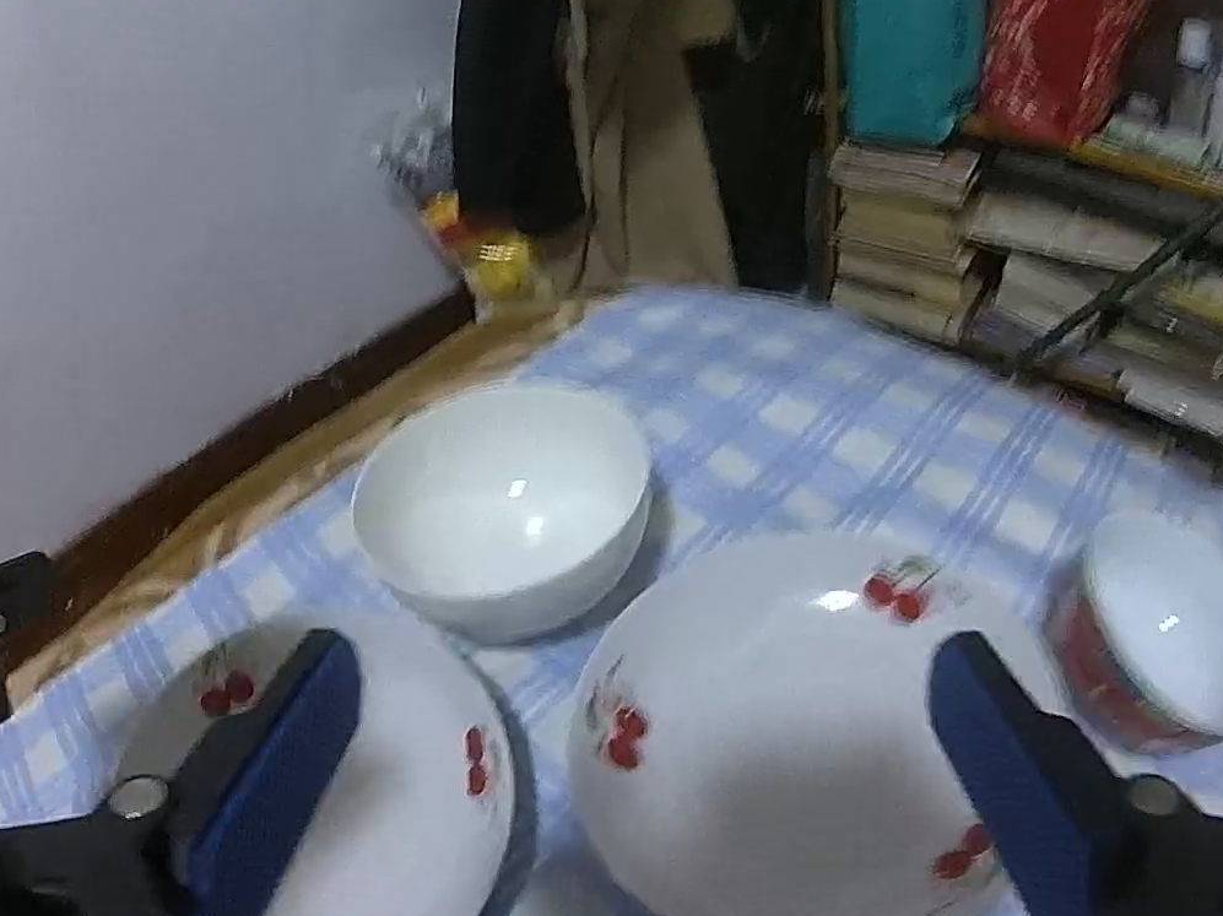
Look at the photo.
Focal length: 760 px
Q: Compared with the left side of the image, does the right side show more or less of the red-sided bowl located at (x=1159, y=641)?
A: more
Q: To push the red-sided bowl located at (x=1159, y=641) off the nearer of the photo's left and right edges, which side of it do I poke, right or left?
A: left
